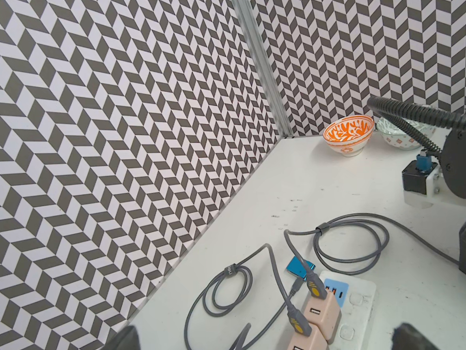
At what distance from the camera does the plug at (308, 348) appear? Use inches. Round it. ~11 inches
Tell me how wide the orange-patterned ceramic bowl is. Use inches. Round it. ~4 inches
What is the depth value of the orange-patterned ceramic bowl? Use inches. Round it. ~25 inches
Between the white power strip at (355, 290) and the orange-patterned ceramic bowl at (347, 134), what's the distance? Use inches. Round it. ~15 inches
